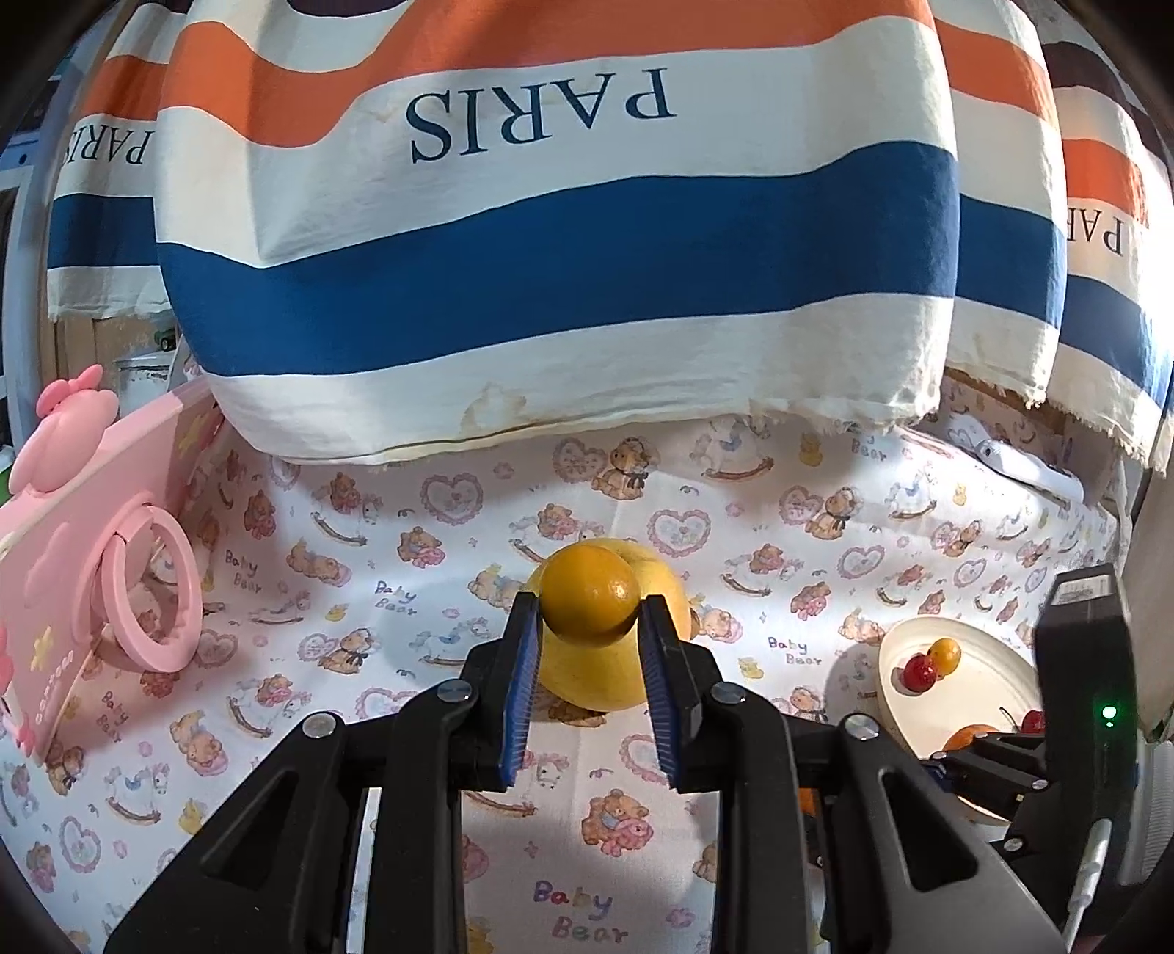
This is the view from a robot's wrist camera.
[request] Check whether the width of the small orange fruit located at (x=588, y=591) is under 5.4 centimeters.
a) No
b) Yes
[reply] b
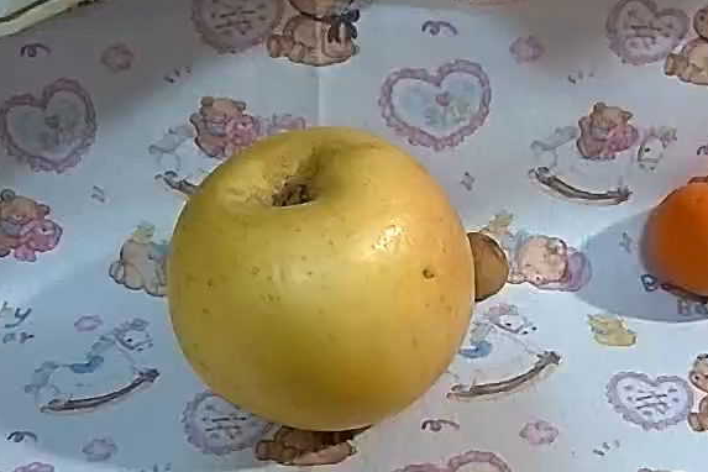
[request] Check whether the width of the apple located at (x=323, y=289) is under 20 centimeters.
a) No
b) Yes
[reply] b
